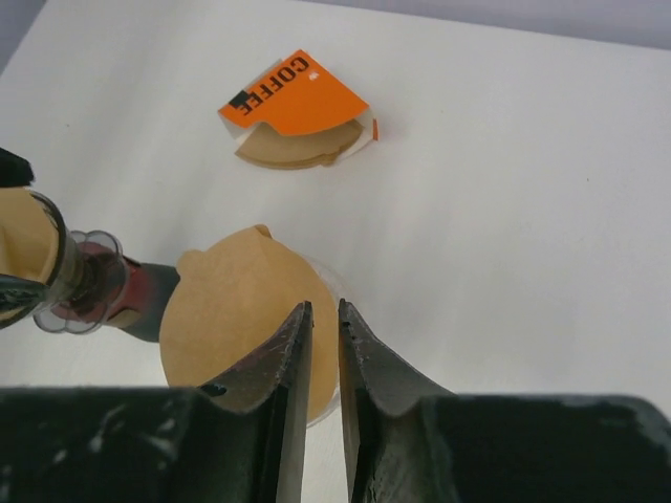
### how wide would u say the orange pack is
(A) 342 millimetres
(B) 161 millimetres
(B) 161 millimetres

